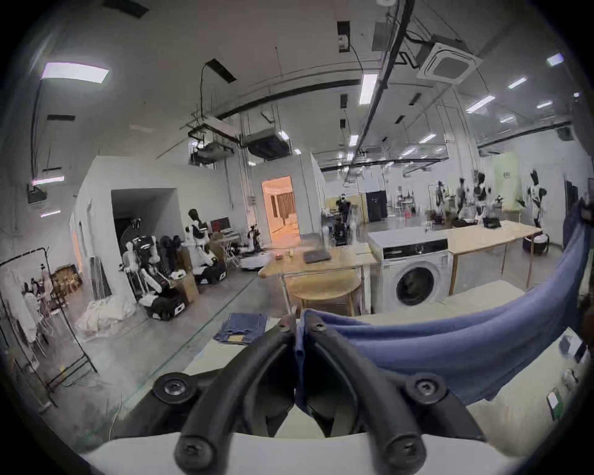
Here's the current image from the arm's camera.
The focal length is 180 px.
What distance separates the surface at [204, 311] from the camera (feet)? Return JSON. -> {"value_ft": 7.2}
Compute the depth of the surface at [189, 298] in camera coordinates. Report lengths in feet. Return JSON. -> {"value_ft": 8.0}
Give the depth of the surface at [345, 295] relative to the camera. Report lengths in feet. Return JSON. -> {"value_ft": 4.7}
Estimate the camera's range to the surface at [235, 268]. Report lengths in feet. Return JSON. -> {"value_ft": 13.5}
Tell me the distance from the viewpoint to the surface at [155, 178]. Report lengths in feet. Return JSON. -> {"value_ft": 10.5}
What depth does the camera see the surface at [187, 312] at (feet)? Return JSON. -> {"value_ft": 7.1}
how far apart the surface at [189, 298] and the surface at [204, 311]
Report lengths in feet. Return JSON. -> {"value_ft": 1.6}
